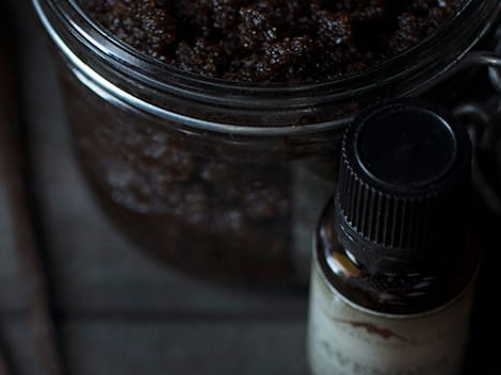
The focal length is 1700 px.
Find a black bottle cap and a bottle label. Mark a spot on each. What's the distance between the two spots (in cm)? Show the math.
Black bottle cap: at (401, 184), depth ~ 27.7 cm
Bottle label: at (385, 355), depth ~ 30.5 cm
Offset across the image ~ 2.7 cm
Depth offset = 30.5 - 27.7 = 2.8 cm
Straight-line distance = sqrt(offset across the image**2 + depth offset**2) = sqrt(2.7**2 + 2.8**2) = 3.9 cm
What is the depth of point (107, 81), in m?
0.30
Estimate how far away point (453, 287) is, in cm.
29.8
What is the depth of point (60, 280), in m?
0.35
